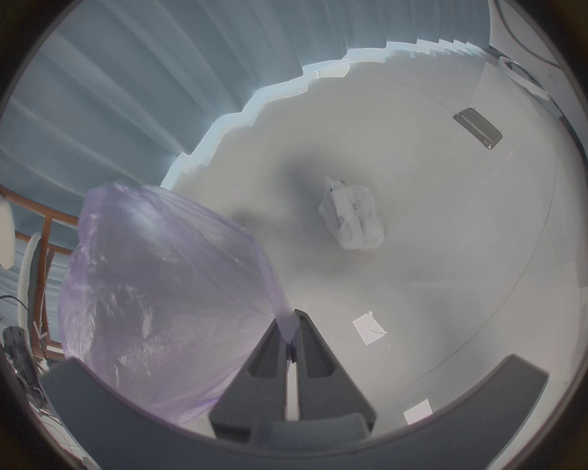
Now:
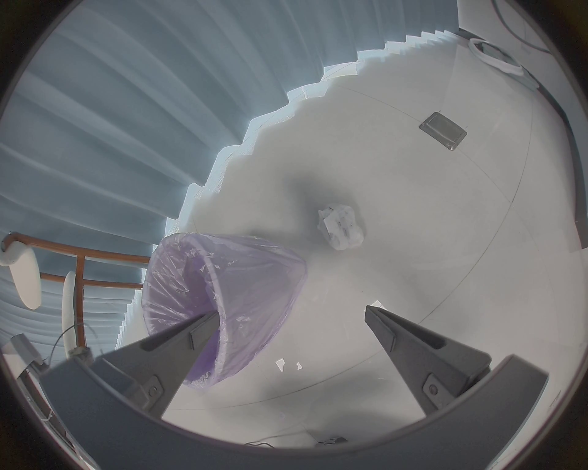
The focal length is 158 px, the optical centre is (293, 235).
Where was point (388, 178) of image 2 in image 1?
[418, 165]
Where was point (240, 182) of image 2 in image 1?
[232, 154]
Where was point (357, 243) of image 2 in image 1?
[374, 243]
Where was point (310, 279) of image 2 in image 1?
[299, 286]
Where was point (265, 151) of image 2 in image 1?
[267, 122]
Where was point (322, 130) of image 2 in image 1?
[338, 105]
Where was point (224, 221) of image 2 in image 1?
[204, 198]
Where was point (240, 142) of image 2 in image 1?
[240, 111]
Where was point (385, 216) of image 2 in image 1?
[413, 211]
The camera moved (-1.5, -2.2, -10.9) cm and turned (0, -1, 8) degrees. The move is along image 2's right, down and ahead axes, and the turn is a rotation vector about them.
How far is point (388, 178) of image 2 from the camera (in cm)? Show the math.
In image 1: (418, 165)
Lens distortion: too large to triangulate
Depth: about 33.2 cm
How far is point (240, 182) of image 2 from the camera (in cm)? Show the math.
In image 1: (232, 154)
Lens distortion: too large to triangulate
Depth: about 52.3 cm
